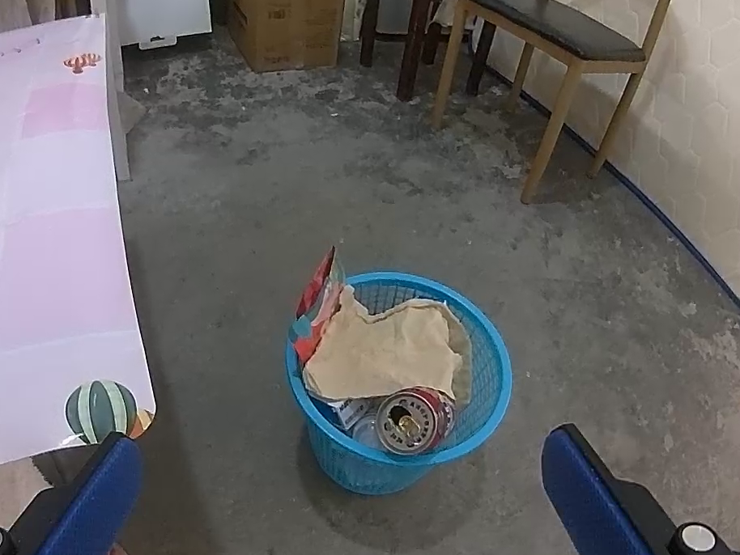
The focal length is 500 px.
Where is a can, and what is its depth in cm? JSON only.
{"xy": [417, 419], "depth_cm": 45.6}
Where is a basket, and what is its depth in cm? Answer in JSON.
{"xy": [489, 393], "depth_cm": 55.1}
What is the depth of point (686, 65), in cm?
96.8
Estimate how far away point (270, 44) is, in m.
1.403
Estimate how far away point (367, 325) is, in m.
0.571
